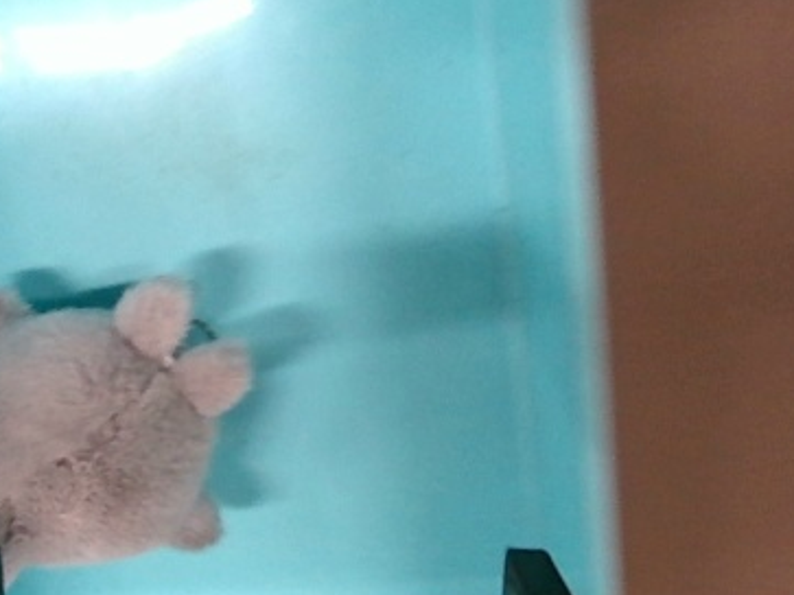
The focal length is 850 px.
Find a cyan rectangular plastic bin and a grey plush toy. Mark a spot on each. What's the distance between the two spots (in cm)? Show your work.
Cyan rectangular plastic bin: at (60, 20), depth ~ 27.8 cm
Grey plush toy: at (77, 429), depth ~ 25.7 cm
Offset across the image ~ 13.1 cm
Depth offset = 27.8 - 25.7 = 2.1 cm
Total distance = sqrt(offset across the image**2 + depth offset**2) = sqrt(13.1**2 + 2.1**2) = 13.3 cm
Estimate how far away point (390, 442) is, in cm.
31.4
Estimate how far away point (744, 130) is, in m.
0.27
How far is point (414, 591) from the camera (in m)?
0.34
